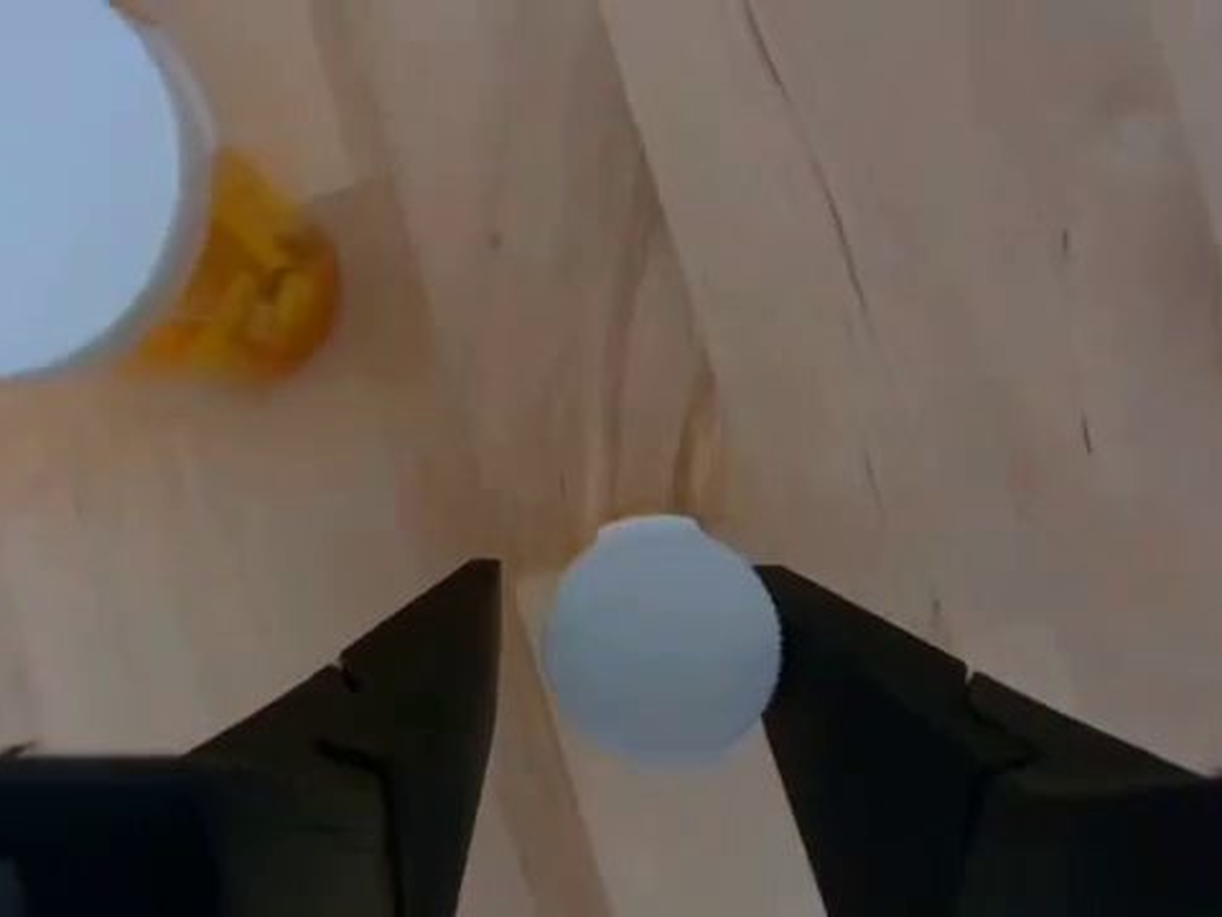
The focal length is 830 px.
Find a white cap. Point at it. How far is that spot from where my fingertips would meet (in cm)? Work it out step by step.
Where the fingertips would meet: at (640, 611), depth ≈ 11.0 cm
White cap: at (660, 640), depth ≈ 8.7 cm
Ahead = object depth − fingertip depth = 8.7 − 11.0 = -2.3 cm
Right of the fingertips ≈ 0.0 cm
Down from the fingertips ≈ -0.1 cm
Straight-line distance = √(ahead² + right² + down²) = √((-2.3)² + 0.0² + (-0.1)²) = 2.3 cm
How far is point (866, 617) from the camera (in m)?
0.09
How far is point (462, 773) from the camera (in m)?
0.08
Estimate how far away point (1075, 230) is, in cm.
15.2
